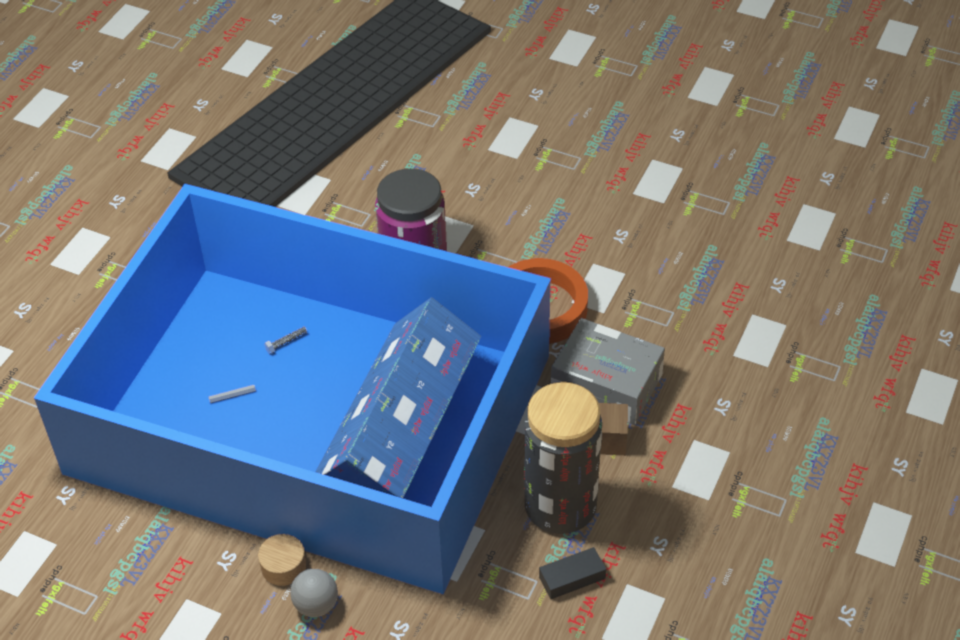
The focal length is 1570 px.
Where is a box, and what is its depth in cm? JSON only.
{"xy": [401, 401], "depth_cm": 148.1}
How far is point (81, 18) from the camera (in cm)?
201.0
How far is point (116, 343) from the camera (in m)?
1.55
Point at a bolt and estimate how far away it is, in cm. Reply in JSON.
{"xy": [284, 340], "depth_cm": 163.2}
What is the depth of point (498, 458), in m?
1.52
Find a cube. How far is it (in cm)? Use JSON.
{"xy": [614, 428], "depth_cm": 151.9}
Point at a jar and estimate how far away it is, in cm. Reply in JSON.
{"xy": [562, 457], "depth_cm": 138.5}
